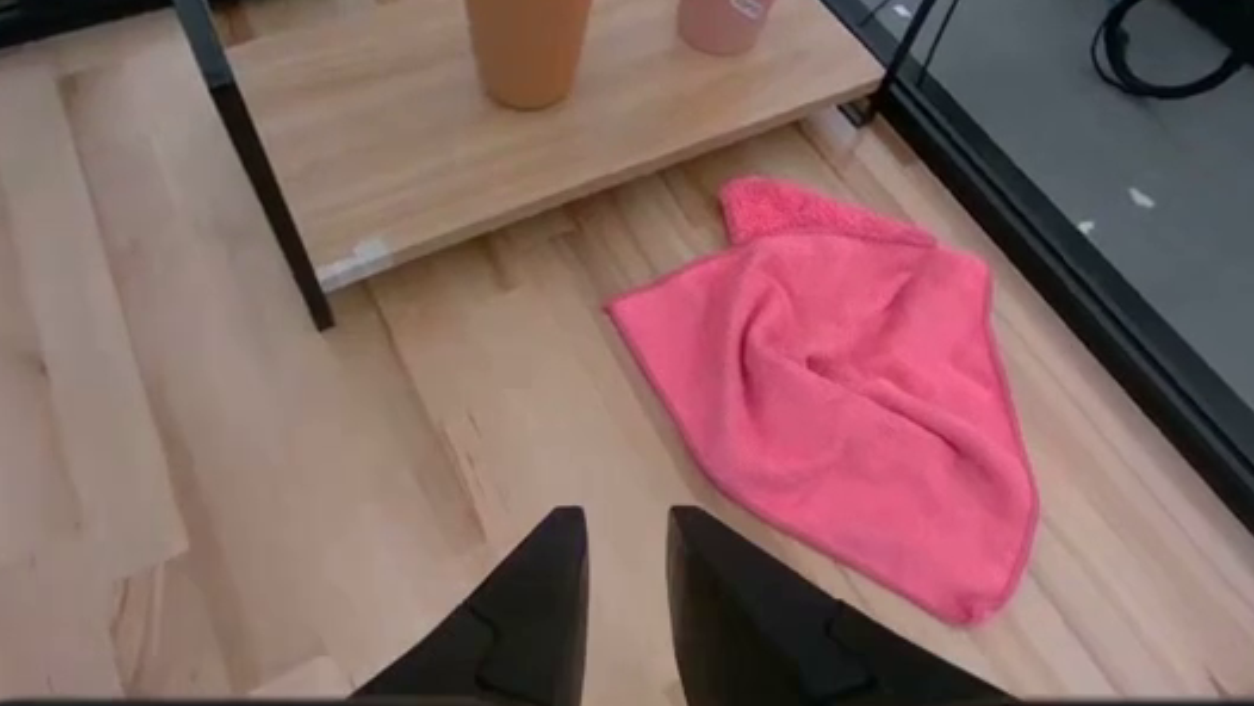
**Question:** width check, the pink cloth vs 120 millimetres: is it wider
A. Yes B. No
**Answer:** A

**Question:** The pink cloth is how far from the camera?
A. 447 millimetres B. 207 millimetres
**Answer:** A

